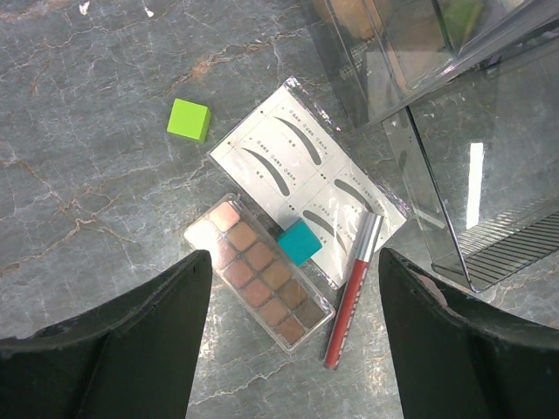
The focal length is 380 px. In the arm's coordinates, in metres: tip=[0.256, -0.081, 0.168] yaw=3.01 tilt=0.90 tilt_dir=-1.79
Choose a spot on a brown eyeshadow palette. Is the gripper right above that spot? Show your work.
Brown eyeshadow palette: at (278, 294)
Spot straight below the gripper: (276, 237)
Error right in the image ≈ 0.001 m
Error up in the image ≈ -0.047 m
Image right, in the arm's axes = (cos(yaw), sin(yaw)) = (cos(3.01), sin(3.01)) = (-0.991, 0.131)
Image up, in the arm's axes = (-sin(yaw), cos(yaw)) = (-0.131, -0.991)
Move = error right * image right + error up * image up = 0.001 * (-0.991, 0.131) + (-0.047) * (-0.131, -0.991) = (0.005, 0.047) m
Target = tip + move = (0.256, -0.081) + (0.005, 0.047) = (0.261, -0.034) m
Distance to move = sqrt(0.005^2 + 0.047^2) = 0.047 m
Lined up (within 0.02 m)? 0.047 >= 0.02, so no
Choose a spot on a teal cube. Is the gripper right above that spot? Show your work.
Teal cube: at (299, 242)
Spot straight below the gripper: (276, 237)
Error right in the image ≈ 0.017 m
Error up in the image ≈ -0.003 m
Image right, in the arm's axes = (cos(yaw), sin(yaw)) = (cos(3.01), sin(3.01)) = (-0.991, 0.131)
Image up, in the arm's axes = (-sin(yaw), cos(yaw)) = (-0.131, -0.991)
Move = error right * image right + error up * image up = 0.017 * (-0.991, 0.131) + (-0.003) * (-0.131, -0.991) = (-0.016, 0.005) m
Target = tip + move = (0.256, -0.081) + (-0.016, 0.005) = (0.240, -0.076) m
Distance to move = sqrt((-0.016)^2 + 0.005^2) = 0.017 m
Lined up (within 0.02 m)? 0.017 < 0.02, so yes
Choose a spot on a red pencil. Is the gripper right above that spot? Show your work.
Red pencil: at (368, 233)
Spot straight below the gripper: (276, 237)
Error right in the image ≈ 0.074 m
Error up in the image ≈ 0.002 m
Image right, in the arm's axes = (cos(yaw), sin(yaw)) = (cos(3.01), sin(3.01)) = (-0.991, 0.131)
Image up, in the arm's axes = (-sin(yaw), cos(yaw)) = (-0.131, -0.991)
Move = error right * image right + error up * image up = 0.074 * (-0.991, 0.131) + 0.002 * (-0.131, -0.991) = (-0.074, 0.008) m
Target = tip + move = (0.256, -0.081) + (-0.074, 0.008) = (0.182, -0.073) m
Distance to move = sqrt((-0.074)^2 + 0.008^2) = 0.074 m
Lined up (within 0.02 m)? 0.074 >= 0.02, so no
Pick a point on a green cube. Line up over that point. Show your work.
Green cube: at (190, 113)
Spot straight below the gripper: (276, 237)
Error right in the image ≈ -0.061 m
Error up in the image ≈ 0.091 m
Image right, in the arm's axes = (cos(yaw), sin(yaw)) = (cos(3.01), sin(3.01)) = (-0.991, 0.131)
Image up, in the arm's axes = (-sin(yaw), cos(yaw)) = (-0.131, -0.991)
Move = error right * image right + error up * image up = -0.061 * (-0.991, 0.131) + 0.091 * (-0.131, -0.991) = (0.049, -0.098) m
Target = tip + move = (0.256, -0.081) + (0.049, -0.098) = (0.305, -0.179) m
Distance to move = sqrt(0.049^2 + (-0.098)^2) = 0.110 m
Already lined up (within 0.02 m)? 0.110 >= 0.02, so no
